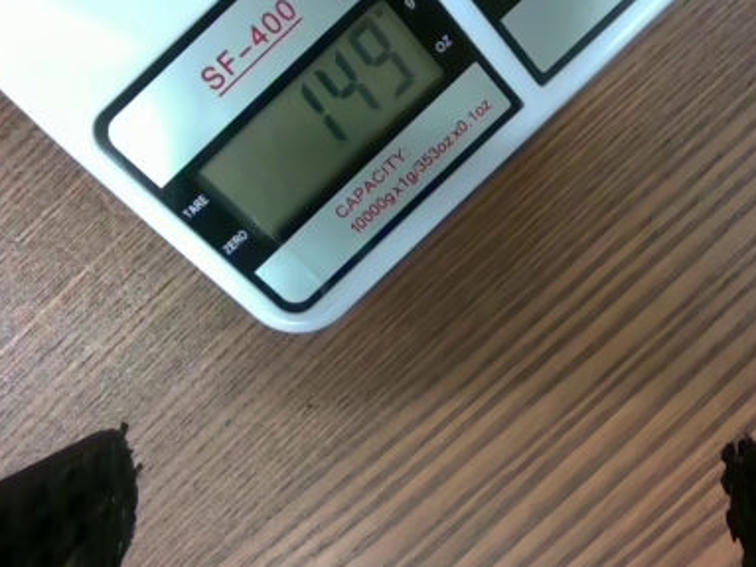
true width of the display located at (316, 127) (inches) = 0.7
the display located at (316, 127) longest dimension (inches) = 2.0
the scale located at (291, 52) to the display located at (316, 127) straight line (inches) = 0.6
the display located at (316, 127) depth value (inches) = 5.1
